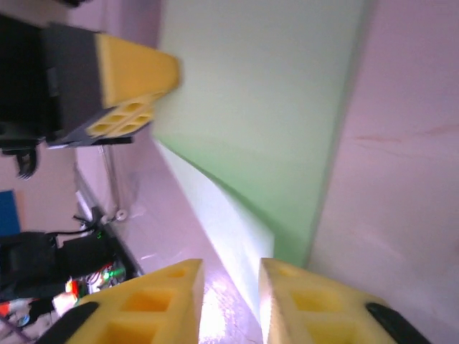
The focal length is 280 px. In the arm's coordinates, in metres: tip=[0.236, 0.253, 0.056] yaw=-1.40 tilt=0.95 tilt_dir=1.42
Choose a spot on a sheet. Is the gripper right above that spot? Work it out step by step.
Sheet: at (265, 107)
Going straight down, the gripper lands at: (317, 237)
Offset right in the image ≈ -0.032 m
Offset up in the image ≈ 0.054 m
Image right, in the arm's axes = (cos(yaw), sin(yaw)) = (cos(-1.40), sin(-1.40)) = (0.170, -0.985)
Image up, in the arm's axes = (-sin(yaw), cos(yaw)) = (0.985, 0.170)
Move = offset right × image right + offset up × image up = -0.032 × (0.170, -0.985) + 0.054 × (0.985, 0.170) = (0.048, 0.041) m
New position = tip + move = (0.236, 0.253) + (0.048, 0.041) = (0.284, 0.294) m
Distance to move = √(0.048² + 0.041²) = 0.063 m
Lined up (within 0.02 m)? 0.063 ≥ 0.02, so no
